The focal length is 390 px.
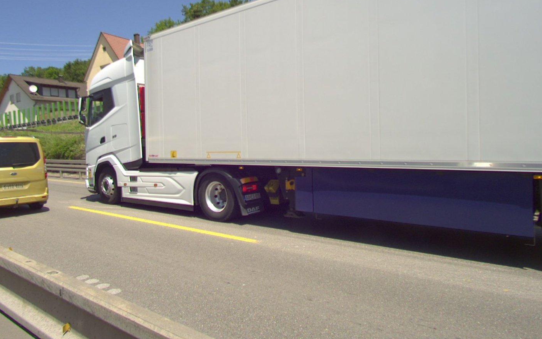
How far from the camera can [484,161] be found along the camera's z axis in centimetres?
486

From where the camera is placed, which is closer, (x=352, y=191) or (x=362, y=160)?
(x=362, y=160)

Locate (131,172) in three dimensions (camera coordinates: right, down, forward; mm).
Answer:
(-3447, 66, 9222)

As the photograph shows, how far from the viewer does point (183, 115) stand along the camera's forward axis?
7.87 metres

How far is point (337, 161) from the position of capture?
234 inches

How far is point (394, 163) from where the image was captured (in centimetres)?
547

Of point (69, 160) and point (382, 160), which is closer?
point (382, 160)

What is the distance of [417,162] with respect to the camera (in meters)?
5.32

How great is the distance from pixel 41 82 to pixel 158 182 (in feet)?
198

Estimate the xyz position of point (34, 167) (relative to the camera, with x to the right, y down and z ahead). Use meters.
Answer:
(-4.63, -0.03, 7.14)

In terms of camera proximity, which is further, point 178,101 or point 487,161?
point 178,101

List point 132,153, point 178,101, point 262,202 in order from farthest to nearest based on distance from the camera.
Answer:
point 132,153
point 178,101
point 262,202

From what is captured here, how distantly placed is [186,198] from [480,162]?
5333 mm

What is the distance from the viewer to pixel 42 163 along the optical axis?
728 centimetres

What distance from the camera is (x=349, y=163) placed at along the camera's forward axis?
19.2 feet

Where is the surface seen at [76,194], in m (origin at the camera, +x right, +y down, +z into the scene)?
(-4.11, 0.53, 7.84)

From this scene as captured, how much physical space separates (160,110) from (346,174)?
425 centimetres

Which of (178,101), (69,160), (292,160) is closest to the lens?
(292,160)

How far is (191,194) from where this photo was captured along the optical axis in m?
7.88

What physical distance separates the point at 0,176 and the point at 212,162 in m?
3.91

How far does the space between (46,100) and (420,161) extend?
59.2 metres

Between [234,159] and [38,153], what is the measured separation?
408 centimetres

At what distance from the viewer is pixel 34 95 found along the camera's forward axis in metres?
51.9
